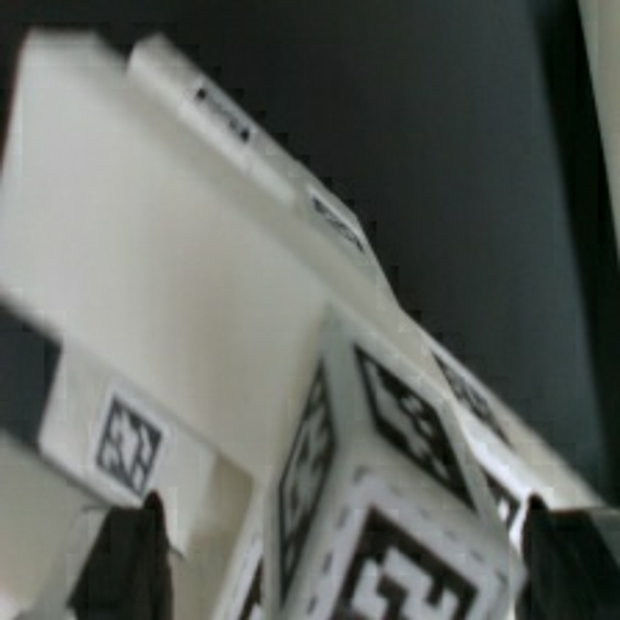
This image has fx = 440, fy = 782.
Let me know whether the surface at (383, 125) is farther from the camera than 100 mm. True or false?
True

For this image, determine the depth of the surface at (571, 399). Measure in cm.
21.9 cm.

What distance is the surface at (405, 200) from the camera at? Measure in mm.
About 193 mm from the camera.

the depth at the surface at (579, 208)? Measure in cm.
20.1 cm or so.

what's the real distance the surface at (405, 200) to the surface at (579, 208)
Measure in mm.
They're about 82 mm apart.

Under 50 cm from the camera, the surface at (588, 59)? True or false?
True

